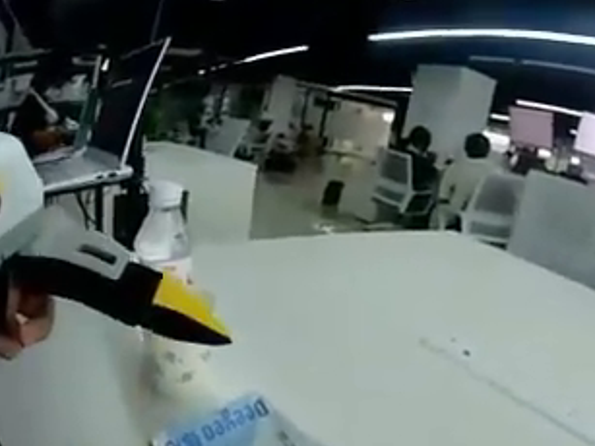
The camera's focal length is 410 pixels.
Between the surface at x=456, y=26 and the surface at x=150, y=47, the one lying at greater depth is the surface at x=456, y=26.
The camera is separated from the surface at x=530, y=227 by 133.0 cm.
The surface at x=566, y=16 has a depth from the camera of 281.7 cm.
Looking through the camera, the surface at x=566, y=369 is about 42.7 cm away.
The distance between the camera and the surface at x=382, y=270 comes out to 74.8 cm.
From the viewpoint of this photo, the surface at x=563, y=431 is 30.6 cm away.
